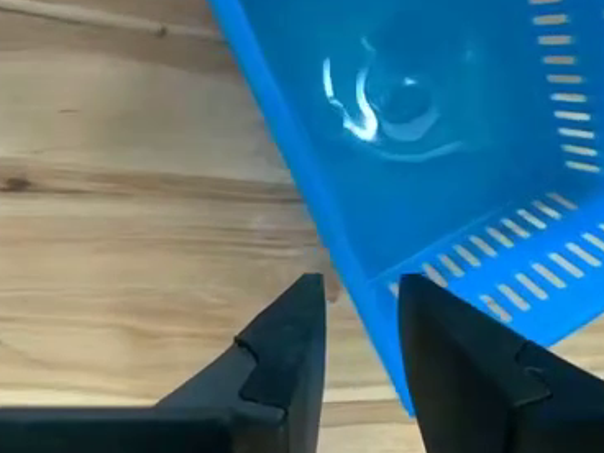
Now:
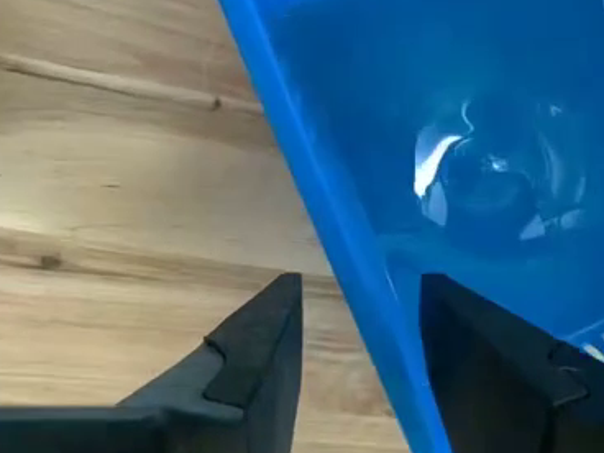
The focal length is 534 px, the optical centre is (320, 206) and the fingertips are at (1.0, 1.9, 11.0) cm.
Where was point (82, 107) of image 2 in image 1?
[35, 37]
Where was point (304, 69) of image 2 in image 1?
[253, 1]
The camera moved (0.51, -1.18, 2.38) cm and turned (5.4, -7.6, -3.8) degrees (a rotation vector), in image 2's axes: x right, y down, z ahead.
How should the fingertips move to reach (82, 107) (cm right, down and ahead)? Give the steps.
Same point in image 1: (35, 37)
Lens distortion: small
With the camera's turn undone = (35, 37) rotated by (-5.4, 7.6, 3.8) degrees = (135, 84)
Parallax in x = 135 − 82 = 53 px
Pixels from centre = 135 − 320 = -185 px
Depth = (focal length × move right − pixels from centre × move ahead) / parallax = (534 × 0.51 − (-185) × 2.38) / 53 = (272.34 − (-440.3)) / 53 = 712.64 / 53 = 13.4 cm
Right of the camera = (x − centre x) × depth / focal length = (82 − 320) × 13.4 / 534 = -6.0 cm
Down from the camera = (y − centre y) × depth / focal length = (107 − 206) × 13.4 / 534 = -2.5 cm
Offset = (right, down, depth) − fingertips = (-6.0, -2.5, 13.4) − (1.0, 1.9, 11.0) = (-7.0, -4.4, 2.4) cm
If I closed now, would that point be between the fingertips? no
